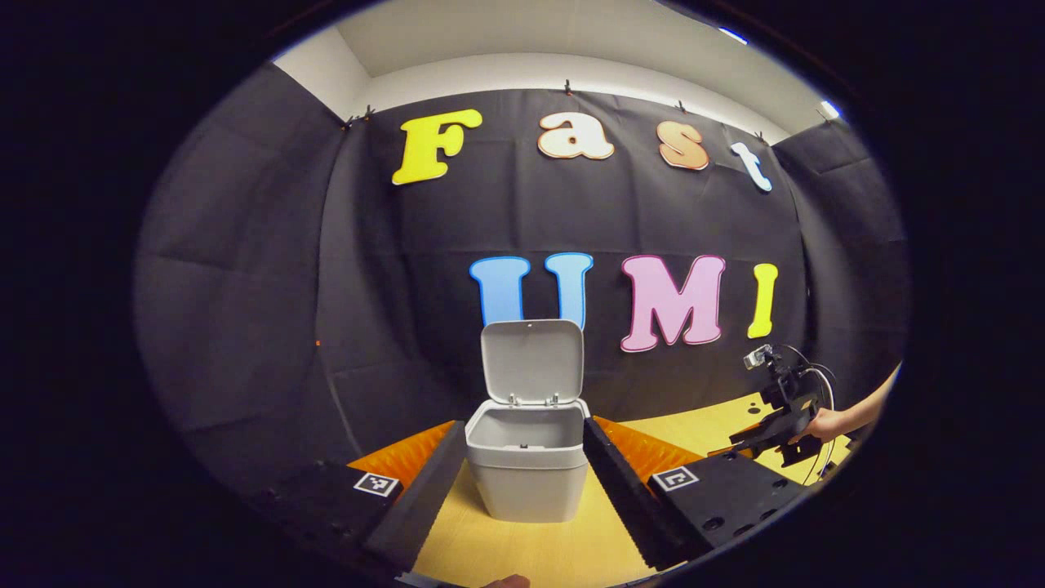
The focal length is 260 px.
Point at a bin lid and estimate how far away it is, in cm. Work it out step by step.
Pixel: (531, 348)
Endpoints: (482, 361), (583, 361)
Apparent span = 583 - 482 = 101 px
Physical span ~ 19.1 cm
Depth = focal length * physical span / apparent span = 260 * 19.1 / 101 = 49.2 cm
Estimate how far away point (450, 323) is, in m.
0.720
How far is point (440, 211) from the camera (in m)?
0.680
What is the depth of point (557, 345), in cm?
47.1
